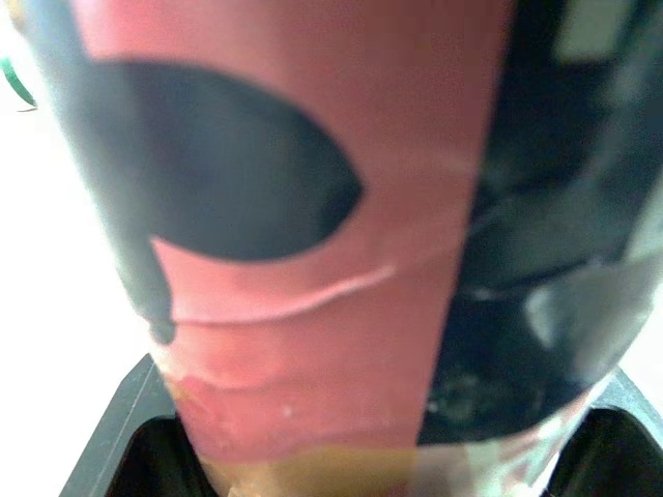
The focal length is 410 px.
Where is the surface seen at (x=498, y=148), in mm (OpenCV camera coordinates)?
(17, -10, 41)

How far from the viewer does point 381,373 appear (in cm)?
5.3

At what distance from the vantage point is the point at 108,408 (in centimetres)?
6.3

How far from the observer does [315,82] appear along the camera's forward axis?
38 mm

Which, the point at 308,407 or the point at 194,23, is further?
the point at 308,407

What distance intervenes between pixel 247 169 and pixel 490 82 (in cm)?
2.6

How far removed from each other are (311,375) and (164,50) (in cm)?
4.1

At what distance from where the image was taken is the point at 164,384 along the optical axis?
0.219 feet

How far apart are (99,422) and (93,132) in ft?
0.142

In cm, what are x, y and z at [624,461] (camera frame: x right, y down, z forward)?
(4.3, 3.2, 6.0)

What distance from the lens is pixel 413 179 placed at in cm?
4.3

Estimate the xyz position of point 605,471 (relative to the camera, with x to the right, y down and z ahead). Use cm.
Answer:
(4.3, 3.5, 6.3)

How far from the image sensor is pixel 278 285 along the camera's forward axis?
0.049m

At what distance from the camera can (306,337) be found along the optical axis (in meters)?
0.051

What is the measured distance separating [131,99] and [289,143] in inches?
0.68

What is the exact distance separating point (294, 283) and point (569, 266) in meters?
0.034

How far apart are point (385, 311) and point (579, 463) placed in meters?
0.047

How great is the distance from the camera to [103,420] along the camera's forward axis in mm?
61

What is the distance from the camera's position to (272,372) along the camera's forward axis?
0.055 m

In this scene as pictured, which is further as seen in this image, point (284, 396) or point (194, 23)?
point (284, 396)
